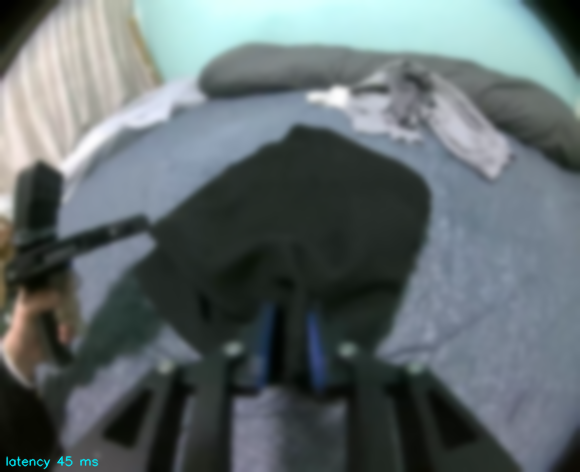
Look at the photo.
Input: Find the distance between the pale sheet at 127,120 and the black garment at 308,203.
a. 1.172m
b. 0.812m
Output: a. 1.172m
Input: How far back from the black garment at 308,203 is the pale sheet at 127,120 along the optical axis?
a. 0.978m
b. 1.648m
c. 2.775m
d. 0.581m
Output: d. 0.581m
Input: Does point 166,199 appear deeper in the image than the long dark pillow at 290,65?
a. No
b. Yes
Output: a. No
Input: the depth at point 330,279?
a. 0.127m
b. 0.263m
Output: a. 0.127m
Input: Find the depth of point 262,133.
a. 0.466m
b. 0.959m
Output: a. 0.466m
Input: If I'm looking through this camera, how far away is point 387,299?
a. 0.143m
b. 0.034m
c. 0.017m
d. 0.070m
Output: a. 0.143m
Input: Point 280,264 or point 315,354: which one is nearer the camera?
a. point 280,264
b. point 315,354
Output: b. point 315,354
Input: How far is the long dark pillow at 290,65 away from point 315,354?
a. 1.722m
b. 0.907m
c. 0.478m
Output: b. 0.907m
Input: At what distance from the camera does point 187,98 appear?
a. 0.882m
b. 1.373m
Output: a. 0.882m
